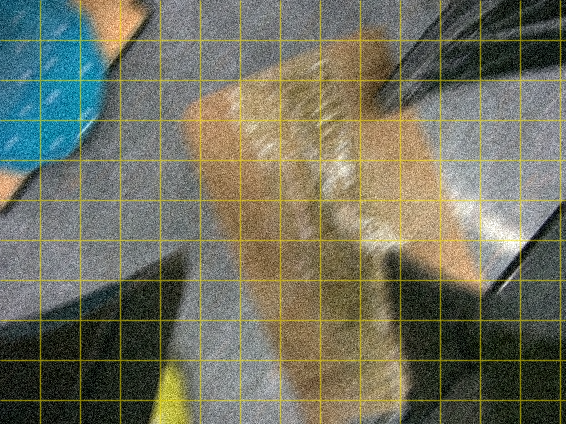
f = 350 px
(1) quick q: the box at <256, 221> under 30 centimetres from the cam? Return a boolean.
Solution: True
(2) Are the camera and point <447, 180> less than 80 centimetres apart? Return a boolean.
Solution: True
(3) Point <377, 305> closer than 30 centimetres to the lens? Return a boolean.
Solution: True
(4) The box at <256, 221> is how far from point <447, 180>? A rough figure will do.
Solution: 28 centimetres.
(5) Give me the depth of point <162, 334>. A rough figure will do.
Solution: 12 centimetres.
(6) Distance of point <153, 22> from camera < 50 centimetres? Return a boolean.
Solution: True
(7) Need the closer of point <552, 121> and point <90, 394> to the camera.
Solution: Point <90, 394>.
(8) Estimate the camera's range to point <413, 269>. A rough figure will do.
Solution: 12 centimetres.
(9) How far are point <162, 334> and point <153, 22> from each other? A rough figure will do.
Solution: 38 centimetres.
